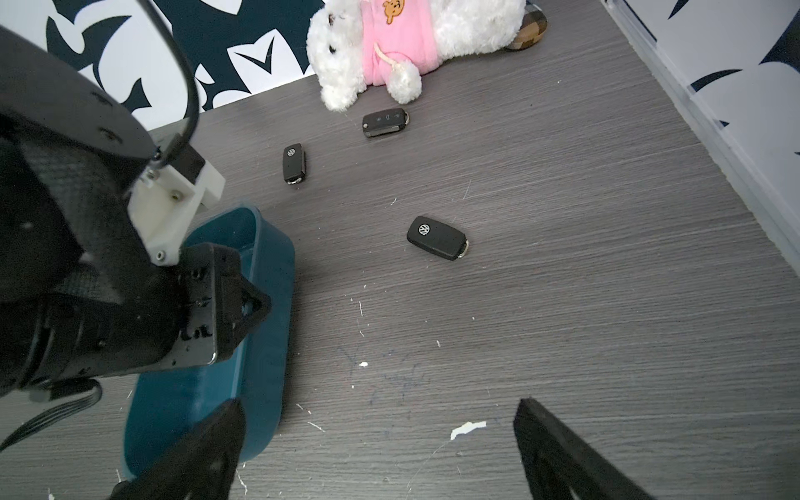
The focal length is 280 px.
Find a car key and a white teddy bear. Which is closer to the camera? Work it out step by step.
Car key: at (431, 235), depth ≈ 31.6 cm
White teddy bear: at (376, 42), depth ≈ 39.8 cm
Comparison: 31.6 < 39.8
Answer: car key
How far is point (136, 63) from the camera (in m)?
0.544
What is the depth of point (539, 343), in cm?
25.9
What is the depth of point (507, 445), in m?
0.237
